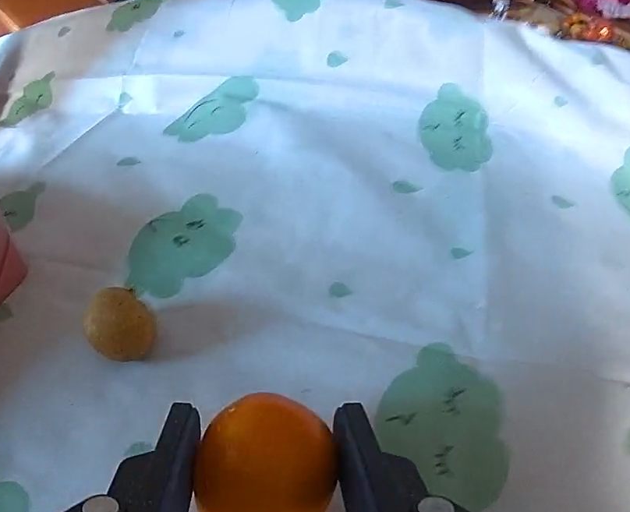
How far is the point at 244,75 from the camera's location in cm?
29.7

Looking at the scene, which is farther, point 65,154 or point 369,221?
point 65,154

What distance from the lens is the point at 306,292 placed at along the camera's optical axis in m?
0.179

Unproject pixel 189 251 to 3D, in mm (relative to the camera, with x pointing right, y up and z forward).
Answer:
(-52, 2, 194)

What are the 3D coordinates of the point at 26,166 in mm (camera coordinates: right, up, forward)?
(-175, 59, 253)

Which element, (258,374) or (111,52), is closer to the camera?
(258,374)

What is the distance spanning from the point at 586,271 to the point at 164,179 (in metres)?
0.209

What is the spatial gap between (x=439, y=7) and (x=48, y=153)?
0.884 ft

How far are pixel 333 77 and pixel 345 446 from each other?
0.798 feet

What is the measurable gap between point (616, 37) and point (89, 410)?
7.105 feet

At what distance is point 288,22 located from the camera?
297 mm

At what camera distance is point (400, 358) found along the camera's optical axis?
156mm

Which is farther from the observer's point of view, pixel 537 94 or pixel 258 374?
pixel 537 94

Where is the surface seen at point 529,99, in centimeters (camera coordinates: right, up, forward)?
(13.1, 9.6, 25.8)

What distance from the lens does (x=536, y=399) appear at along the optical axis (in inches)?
5.61

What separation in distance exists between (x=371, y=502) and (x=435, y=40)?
0.904ft

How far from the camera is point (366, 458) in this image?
0.091 metres

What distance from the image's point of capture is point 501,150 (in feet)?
0.842

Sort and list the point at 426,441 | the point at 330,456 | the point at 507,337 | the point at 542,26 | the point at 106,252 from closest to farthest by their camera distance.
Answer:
1. the point at 330,456
2. the point at 426,441
3. the point at 507,337
4. the point at 106,252
5. the point at 542,26

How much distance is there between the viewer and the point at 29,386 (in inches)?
5.72

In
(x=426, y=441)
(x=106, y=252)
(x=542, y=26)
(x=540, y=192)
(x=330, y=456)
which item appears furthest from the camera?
(x=542, y=26)

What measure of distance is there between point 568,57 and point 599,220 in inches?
4.67

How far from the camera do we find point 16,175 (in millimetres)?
246
